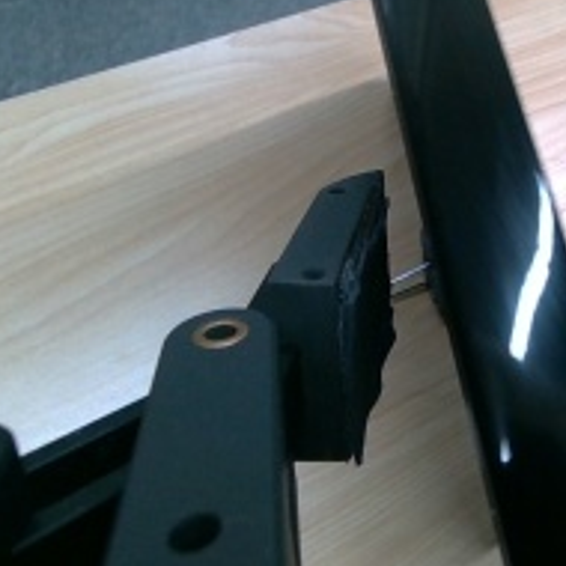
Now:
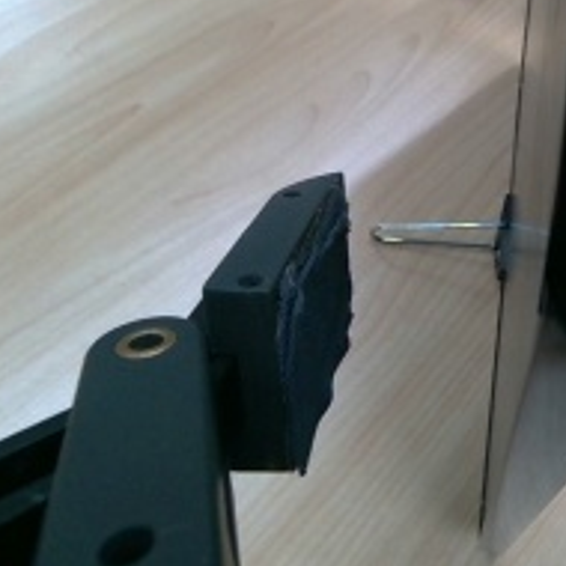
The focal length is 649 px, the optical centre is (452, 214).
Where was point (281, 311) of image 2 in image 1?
on the gripper
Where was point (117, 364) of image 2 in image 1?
on the gripper
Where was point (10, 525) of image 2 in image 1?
on the gripper
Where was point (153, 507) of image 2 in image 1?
on the gripper
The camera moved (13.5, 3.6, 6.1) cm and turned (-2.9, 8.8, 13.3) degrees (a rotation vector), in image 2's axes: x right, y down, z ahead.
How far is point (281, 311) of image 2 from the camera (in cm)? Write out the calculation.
Same point in image 1: it moves with the camera, so can't triangulate
Depth ≈ 7.7 cm
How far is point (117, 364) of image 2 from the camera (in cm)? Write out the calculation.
Same point in image 1: it moves with the camera, so can't triangulate
Depth ≈ 6.8 cm
